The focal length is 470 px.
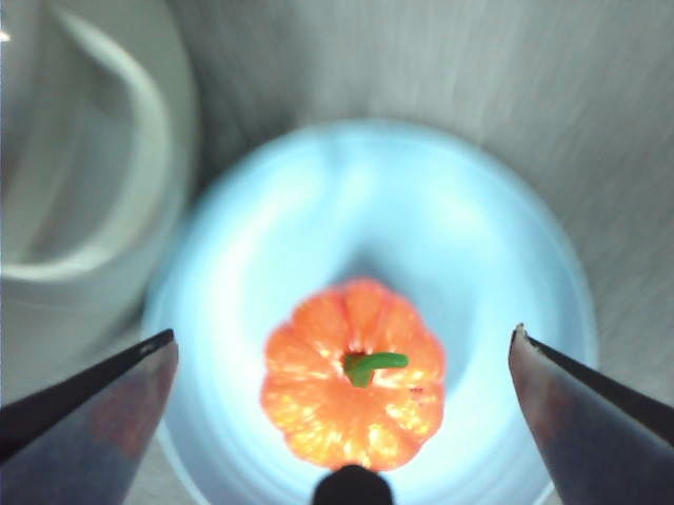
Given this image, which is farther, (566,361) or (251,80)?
(251,80)

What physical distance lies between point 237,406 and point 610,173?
0.725ft

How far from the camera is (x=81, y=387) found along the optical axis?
0.309 ft

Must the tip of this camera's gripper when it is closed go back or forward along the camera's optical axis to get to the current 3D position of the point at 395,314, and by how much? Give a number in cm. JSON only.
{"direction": "forward", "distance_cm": 5.4}

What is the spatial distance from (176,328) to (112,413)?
137mm

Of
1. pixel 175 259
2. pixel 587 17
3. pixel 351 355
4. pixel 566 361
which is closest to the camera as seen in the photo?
pixel 566 361

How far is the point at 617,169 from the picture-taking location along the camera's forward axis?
9.43 inches

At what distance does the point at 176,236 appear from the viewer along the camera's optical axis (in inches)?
8.63

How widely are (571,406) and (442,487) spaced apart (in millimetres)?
148

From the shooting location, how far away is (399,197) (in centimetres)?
23.8

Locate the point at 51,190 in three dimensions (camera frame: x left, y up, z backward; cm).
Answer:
(8.2, 1.7, -13.3)

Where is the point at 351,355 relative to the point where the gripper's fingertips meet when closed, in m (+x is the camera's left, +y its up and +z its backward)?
(-0.002, -0.014, -0.047)

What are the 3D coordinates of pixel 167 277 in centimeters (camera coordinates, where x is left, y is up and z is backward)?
(8.4, -1.2, -22.4)

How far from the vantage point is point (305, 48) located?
0.252 m

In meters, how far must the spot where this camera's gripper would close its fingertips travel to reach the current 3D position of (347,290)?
0.063

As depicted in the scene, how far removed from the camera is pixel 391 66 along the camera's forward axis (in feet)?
0.818

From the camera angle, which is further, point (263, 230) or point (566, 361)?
point (263, 230)

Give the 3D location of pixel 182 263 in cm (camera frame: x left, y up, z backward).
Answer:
(7.8, -0.6, -22.8)

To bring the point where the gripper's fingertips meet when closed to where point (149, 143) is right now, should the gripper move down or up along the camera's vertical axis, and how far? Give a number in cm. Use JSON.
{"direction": "up", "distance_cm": 5.4}

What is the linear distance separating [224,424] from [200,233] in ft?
0.315

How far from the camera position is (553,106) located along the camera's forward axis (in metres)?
0.244

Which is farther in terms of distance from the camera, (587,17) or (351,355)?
(587,17)

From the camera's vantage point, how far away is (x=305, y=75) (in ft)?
0.825

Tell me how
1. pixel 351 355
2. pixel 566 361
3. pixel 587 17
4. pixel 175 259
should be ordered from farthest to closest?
pixel 587 17 → pixel 175 259 → pixel 351 355 → pixel 566 361

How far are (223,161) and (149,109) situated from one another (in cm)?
12.4

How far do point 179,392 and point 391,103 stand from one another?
18.0cm

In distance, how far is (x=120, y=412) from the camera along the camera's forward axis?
10.1 centimetres
